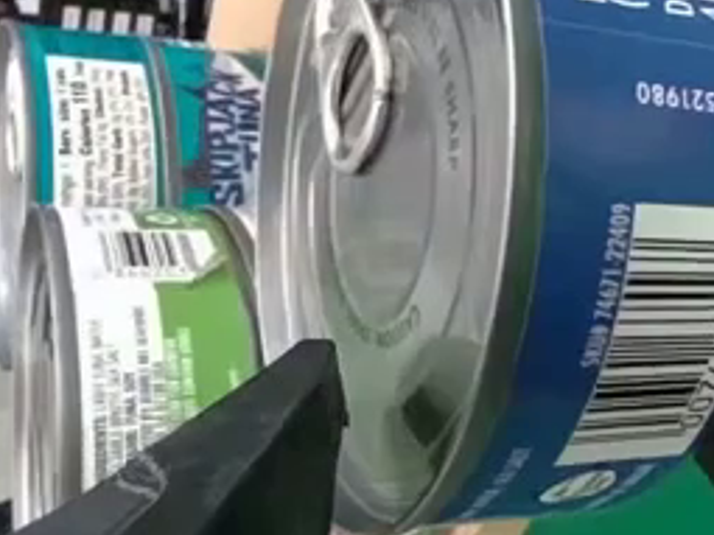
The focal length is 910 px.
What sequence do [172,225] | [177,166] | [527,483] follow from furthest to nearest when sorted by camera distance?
[177,166] → [172,225] → [527,483]

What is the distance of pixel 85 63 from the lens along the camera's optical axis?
213 millimetres

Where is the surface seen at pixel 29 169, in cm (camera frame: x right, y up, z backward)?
(-6.9, 2.1, -20.2)

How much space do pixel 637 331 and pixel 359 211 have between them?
0.044 metres

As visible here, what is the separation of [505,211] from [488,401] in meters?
0.019

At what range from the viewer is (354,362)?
0.118 metres

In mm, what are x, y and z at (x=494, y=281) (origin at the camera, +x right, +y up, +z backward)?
(13, -1, -84)

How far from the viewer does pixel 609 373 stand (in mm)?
87

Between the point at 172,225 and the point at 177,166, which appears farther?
the point at 177,166

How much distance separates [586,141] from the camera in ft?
0.264

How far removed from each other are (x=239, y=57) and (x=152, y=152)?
1.59 inches

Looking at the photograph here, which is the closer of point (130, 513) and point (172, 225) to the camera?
point (130, 513)

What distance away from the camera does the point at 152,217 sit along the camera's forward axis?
0.165m

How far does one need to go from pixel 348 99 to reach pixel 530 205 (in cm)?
4.5

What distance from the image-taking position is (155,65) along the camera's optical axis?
0.718ft

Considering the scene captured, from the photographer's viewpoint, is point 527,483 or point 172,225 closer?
point 527,483

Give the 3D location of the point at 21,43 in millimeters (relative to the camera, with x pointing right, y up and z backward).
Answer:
(-75, 51, -213)

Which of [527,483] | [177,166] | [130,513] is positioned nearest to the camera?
[130,513]

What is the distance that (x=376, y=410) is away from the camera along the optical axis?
11.0cm

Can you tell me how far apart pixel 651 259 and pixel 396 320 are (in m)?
0.034

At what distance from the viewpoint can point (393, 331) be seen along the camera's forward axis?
0.107m

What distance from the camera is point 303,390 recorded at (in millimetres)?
90

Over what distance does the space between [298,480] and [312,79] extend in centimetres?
6.7
